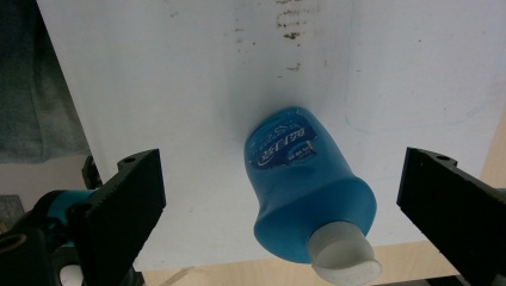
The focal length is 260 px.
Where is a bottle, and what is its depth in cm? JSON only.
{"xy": [316, 200], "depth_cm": 15.3}
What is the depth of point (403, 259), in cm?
42.5
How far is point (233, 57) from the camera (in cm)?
27.3
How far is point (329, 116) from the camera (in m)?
0.308
